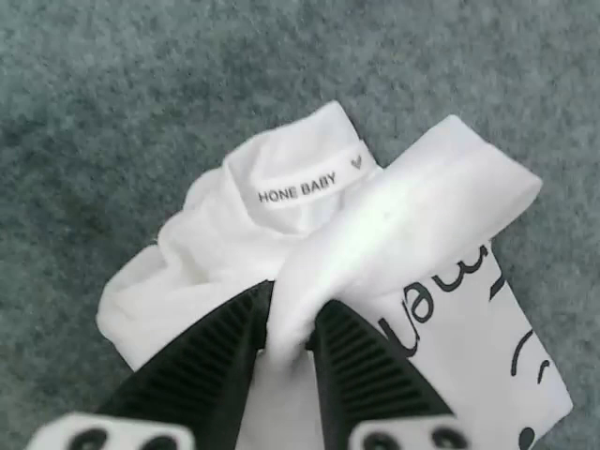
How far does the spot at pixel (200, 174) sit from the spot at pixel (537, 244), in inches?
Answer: 5.8
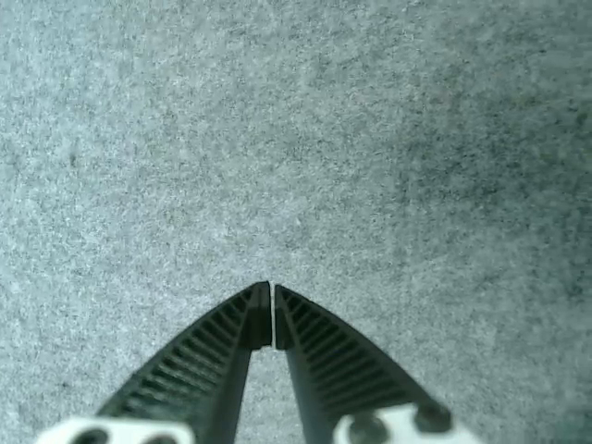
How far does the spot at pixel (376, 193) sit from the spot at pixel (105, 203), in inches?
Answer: 7.0
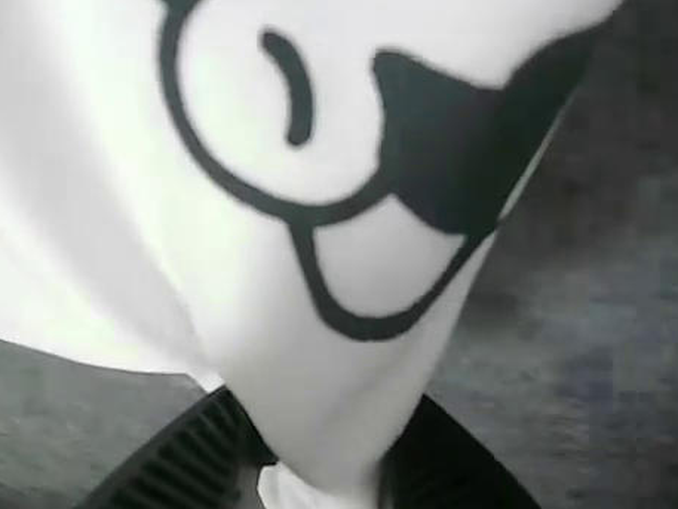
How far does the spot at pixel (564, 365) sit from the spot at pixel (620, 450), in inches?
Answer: 1.5
